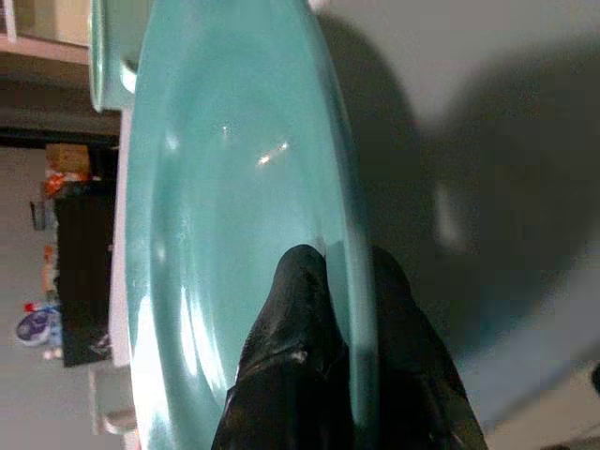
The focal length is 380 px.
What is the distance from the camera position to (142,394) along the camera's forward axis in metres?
0.189

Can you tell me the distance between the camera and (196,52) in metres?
0.146

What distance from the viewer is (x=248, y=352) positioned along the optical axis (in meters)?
0.066

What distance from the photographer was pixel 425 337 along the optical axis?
0.064 metres

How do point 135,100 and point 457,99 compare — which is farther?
point 135,100

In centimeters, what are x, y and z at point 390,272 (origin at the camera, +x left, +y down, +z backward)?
(-1.8, 1.0, -7.4)

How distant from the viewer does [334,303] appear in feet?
0.235

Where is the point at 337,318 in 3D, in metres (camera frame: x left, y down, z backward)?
(-0.007, 0.018, -0.069)

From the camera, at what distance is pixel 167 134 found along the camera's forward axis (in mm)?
188

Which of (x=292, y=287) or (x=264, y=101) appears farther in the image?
(x=264, y=101)

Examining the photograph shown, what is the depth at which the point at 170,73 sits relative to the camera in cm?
16.3

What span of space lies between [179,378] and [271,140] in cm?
13.0

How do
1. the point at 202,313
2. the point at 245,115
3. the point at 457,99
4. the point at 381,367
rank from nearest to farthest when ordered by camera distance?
the point at 381,367
the point at 457,99
the point at 245,115
the point at 202,313

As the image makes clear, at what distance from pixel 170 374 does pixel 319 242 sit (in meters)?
0.142

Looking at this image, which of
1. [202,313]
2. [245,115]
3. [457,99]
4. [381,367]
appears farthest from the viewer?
[202,313]

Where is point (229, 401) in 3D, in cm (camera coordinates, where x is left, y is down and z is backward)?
(1.1, 2.9, -6.1)

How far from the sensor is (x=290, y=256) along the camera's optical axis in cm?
8.1

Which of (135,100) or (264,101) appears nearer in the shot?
(264,101)

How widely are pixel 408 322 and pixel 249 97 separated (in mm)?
94

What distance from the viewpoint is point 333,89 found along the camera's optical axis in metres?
0.064

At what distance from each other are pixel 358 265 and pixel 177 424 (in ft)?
0.516

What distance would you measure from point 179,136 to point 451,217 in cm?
13.5
